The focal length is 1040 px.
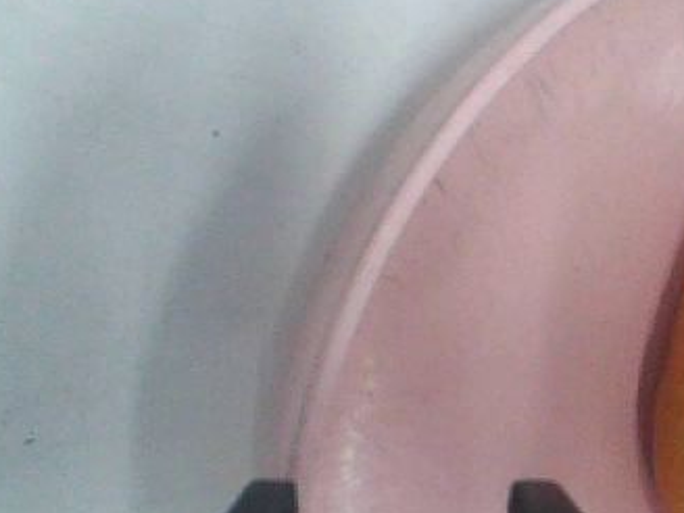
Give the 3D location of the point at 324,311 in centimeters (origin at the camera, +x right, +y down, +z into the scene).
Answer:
(-0.3, 0.9, 16.6)

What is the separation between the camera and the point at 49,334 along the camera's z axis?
0.152m

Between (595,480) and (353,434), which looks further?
(595,480)

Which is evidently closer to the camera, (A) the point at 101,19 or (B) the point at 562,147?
(A) the point at 101,19

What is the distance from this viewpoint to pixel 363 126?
0.571 ft

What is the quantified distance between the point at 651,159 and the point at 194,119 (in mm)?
87

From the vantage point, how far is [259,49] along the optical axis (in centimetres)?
16.5

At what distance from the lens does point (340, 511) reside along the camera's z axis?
16.6 cm

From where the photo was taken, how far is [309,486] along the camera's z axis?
0.162m

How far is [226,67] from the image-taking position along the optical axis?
0.532 ft

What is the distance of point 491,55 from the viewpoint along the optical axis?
0.573 ft

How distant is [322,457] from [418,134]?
5.5 centimetres

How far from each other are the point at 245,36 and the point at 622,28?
0.220 feet

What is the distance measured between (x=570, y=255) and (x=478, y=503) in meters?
0.047

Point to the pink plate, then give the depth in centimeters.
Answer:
(532, 303), 18.3 centimeters

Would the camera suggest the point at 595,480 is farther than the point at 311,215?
Yes

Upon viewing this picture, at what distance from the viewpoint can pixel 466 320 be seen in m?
0.175

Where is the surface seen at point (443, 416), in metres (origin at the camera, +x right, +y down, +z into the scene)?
(0.017, 0.027, 0.175)
